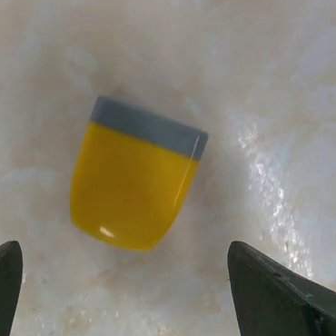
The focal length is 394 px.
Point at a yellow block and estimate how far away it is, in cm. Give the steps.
Location: (134, 178)
Opposite edges: (108, 242), (154, 114)
Apparent size = sqrt((154 - 108)^2 + (242 - 114)^2) = 136 px
True size: about 5.1 cm
Distance = focal length * true size / apparent size = 394 * 5.1 / 136 = 14.8 cm
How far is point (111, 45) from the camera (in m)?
0.16
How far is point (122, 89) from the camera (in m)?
0.16
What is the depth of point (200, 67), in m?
0.16
